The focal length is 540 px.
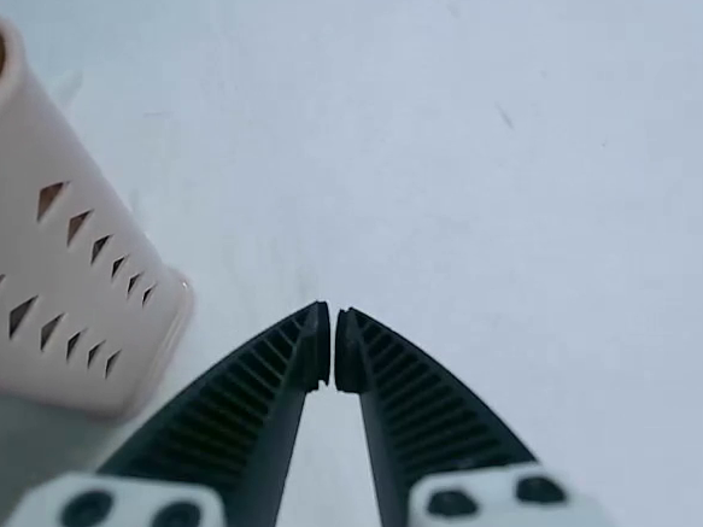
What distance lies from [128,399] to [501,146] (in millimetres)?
224

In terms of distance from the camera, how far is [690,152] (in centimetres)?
30.3

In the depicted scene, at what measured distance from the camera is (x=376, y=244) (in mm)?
274

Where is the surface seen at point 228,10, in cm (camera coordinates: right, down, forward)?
(-7.3, -15.1, 32.4)

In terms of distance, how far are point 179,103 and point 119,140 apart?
0.037m

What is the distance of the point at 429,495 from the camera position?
0.075 m

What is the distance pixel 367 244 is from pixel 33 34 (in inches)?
8.88

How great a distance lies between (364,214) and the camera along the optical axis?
280 millimetres

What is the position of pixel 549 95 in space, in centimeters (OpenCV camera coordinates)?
(11.5, -9.8, 31.3)

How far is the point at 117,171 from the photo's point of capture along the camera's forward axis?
11.09 inches

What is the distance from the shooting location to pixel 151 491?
0.075m

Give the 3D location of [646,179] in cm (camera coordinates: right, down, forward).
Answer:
(16.2, -4.6, 29.6)

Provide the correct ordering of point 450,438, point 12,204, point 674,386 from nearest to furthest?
point 450,438
point 12,204
point 674,386

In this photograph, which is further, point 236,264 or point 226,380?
point 236,264

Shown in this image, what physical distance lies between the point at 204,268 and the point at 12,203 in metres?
0.150

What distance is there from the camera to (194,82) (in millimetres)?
303

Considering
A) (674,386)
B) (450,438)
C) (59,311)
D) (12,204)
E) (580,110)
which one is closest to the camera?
(450,438)

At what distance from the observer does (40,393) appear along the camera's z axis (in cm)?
16.2

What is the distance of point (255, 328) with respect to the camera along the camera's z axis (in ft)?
0.838

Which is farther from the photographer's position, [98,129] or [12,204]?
[98,129]

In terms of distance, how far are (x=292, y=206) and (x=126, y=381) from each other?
114 millimetres

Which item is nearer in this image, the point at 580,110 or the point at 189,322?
the point at 189,322

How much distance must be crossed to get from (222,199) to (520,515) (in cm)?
23.5
